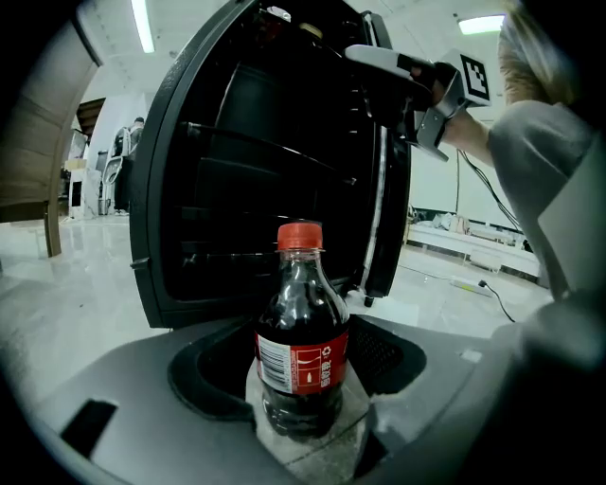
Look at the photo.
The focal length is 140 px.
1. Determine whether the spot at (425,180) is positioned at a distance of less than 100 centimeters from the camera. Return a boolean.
False
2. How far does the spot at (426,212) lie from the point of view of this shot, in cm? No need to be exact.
About 255 centimeters.
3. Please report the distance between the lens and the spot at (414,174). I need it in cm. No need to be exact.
The camera is 268 centimeters from the spot at (414,174).
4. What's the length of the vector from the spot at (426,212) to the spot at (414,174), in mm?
approx 949 millimeters
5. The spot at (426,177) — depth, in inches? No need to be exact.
Roughly 96 inches from the viewpoint.
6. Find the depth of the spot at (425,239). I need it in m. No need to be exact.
Somewhere near 2.44 meters.
